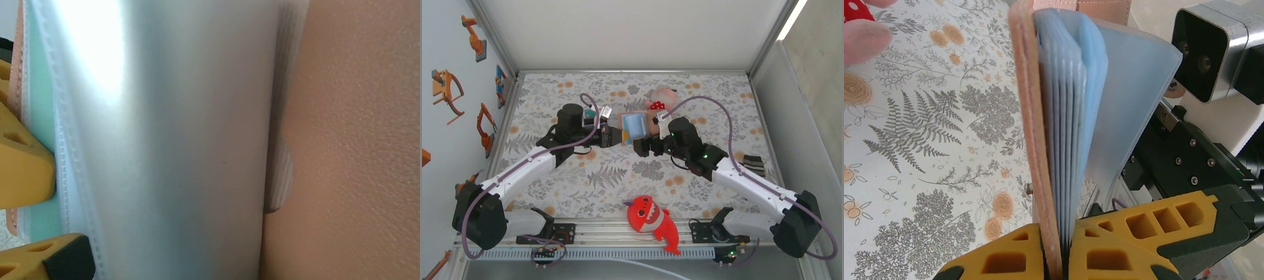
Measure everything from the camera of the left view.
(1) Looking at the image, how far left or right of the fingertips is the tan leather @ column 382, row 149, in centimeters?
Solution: Right by 2.9cm.
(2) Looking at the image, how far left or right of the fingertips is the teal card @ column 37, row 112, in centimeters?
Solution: Left by 6.5cm.
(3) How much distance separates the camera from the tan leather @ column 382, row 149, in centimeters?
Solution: 5.8cm.
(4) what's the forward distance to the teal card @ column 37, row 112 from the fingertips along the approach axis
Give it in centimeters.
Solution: 1.9cm.
